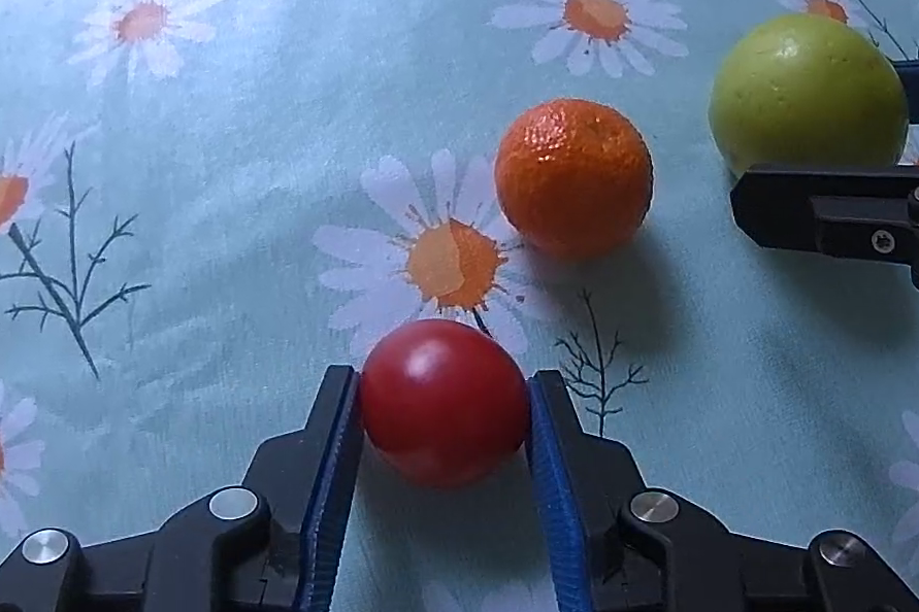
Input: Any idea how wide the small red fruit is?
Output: about 3.0 cm
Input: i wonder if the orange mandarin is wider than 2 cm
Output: yes
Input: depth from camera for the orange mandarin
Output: about 12.9 cm
